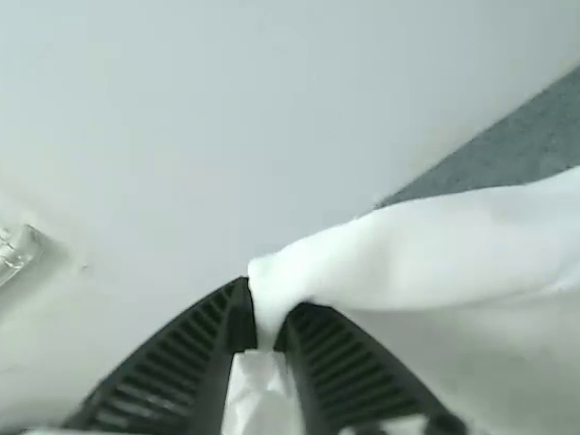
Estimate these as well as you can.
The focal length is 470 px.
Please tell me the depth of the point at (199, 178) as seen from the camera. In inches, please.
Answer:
23 in
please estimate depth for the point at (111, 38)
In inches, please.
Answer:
19 in
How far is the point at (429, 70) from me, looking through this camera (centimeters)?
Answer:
55 cm
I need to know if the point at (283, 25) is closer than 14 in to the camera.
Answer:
no
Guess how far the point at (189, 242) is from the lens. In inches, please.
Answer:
25 in
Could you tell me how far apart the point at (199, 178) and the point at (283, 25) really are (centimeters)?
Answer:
21 cm
